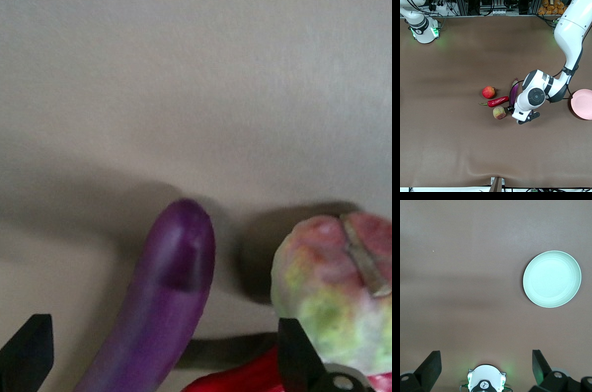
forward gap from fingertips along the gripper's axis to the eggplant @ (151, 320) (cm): 1.1
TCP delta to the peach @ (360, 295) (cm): right 8.1 / up 2.2 / back 0.6
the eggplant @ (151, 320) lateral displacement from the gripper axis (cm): left 0.7
